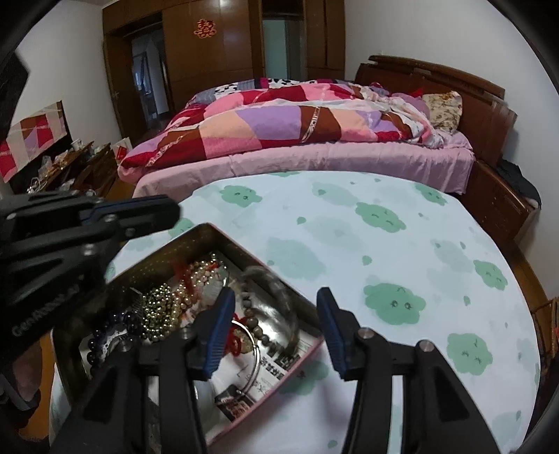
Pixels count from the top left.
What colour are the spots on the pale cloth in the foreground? Muted green
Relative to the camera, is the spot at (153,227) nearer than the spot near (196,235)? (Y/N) Y
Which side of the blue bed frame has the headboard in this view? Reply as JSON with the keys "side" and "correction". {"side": "right", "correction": "The bed frame is dark brown, not blue."}
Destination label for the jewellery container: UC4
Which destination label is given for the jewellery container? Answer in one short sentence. The destination label is UC4.
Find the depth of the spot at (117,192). 153.8 cm
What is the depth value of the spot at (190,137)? 70.7 cm
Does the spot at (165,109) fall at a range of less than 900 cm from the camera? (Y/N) Y
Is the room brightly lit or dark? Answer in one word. Bright
